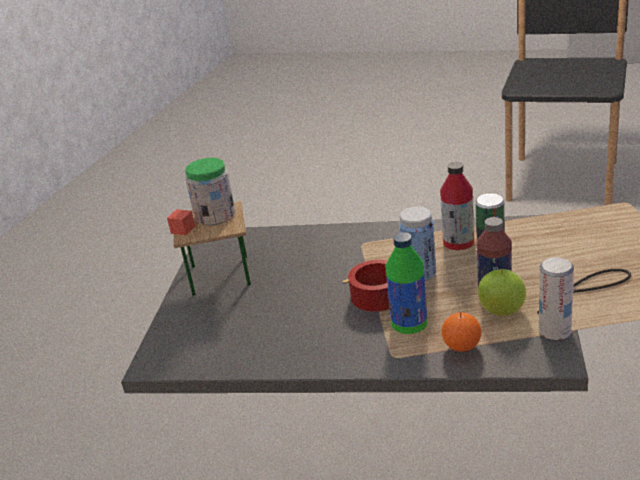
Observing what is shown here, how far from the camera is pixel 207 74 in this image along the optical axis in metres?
5.187

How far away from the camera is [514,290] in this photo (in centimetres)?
136.5

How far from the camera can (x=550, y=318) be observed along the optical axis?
1310 millimetres

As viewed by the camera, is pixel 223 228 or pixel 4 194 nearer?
pixel 223 228

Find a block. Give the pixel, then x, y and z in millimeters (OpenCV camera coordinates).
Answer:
(181, 222), at (-262, -33, 1528)

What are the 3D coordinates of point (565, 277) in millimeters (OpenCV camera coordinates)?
(385, 59, 1266)

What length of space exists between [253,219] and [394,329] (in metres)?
2.063

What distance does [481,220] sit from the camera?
149.7 centimetres

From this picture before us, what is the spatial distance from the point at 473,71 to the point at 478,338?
3549 mm

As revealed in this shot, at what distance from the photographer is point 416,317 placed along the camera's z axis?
1382 mm

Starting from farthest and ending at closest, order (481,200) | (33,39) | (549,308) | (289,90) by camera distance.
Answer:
(289,90)
(33,39)
(481,200)
(549,308)

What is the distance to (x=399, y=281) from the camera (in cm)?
134.5

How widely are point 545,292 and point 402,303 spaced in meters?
0.234

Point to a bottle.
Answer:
[493,249]

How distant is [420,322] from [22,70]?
2847mm

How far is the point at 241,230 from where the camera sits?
1.531 m

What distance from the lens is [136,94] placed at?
447.7 cm

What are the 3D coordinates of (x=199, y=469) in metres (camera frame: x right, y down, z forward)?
(-0.330, 0.629, 2.214)

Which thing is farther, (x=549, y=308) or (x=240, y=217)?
(x=240, y=217)
